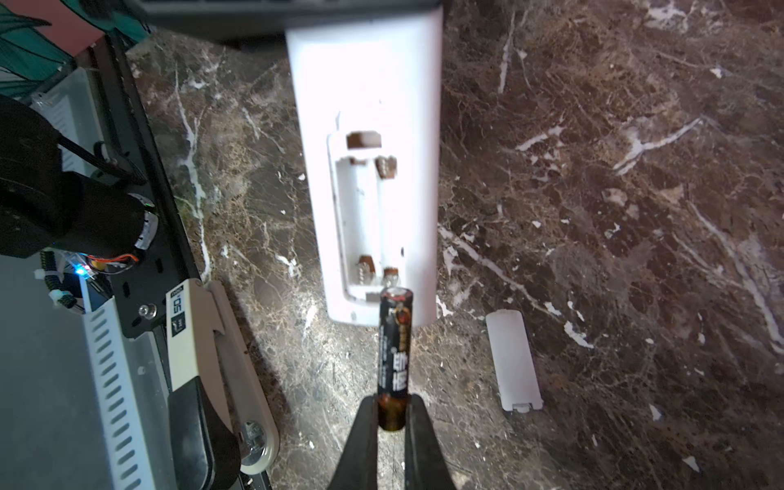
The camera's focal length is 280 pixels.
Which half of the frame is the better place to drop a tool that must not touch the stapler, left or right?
right
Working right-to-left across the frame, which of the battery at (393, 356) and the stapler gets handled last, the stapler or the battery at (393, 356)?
the stapler
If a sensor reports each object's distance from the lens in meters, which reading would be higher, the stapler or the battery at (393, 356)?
the stapler
